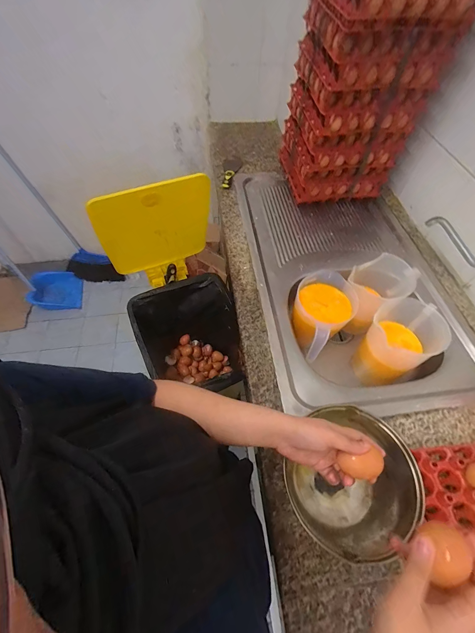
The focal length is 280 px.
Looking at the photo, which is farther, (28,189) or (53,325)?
(53,325)

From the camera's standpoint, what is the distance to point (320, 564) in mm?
438

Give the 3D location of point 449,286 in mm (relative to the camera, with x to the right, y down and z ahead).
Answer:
(585, -83, 773)

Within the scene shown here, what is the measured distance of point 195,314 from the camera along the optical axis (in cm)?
110.2

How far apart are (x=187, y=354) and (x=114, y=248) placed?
1.750 ft

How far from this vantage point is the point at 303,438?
14.50 inches

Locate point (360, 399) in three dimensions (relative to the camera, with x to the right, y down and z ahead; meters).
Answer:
(0.264, 0.179, 0.602)

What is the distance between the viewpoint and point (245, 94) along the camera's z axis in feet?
4.226

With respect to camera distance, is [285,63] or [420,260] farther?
[285,63]

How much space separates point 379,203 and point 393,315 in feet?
1.599

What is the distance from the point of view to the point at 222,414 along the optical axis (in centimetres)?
38.7

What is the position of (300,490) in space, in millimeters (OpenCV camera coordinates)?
(110, 304, 490)

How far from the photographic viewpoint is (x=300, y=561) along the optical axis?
1.441 feet

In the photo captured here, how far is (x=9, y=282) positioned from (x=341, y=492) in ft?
6.609

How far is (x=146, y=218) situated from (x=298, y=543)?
2.564 ft

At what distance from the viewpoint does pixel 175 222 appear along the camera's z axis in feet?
2.667

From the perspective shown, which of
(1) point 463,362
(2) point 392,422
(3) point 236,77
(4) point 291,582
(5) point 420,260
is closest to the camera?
(4) point 291,582

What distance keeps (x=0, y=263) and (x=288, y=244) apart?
5.762 ft

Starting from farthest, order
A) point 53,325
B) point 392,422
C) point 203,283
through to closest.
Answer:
1. point 53,325
2. point 203,283
3. point 392,422

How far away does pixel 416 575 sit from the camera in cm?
24.0

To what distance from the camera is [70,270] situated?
172.6 centimetres

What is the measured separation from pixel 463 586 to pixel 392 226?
0.907 m

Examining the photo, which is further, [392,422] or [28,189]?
[28,189]
